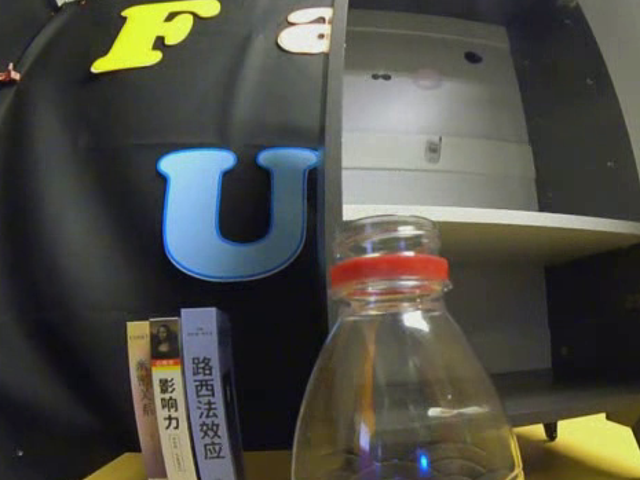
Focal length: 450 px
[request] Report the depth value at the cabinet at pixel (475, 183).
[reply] 27.3 inches.
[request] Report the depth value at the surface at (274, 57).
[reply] 39.2 inches.
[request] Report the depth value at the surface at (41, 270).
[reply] 30.3 inches.
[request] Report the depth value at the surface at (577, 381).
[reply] 17.2 inches.
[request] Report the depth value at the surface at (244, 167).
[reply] 34.8 inches.
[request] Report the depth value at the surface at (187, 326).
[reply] 16.2 inches.
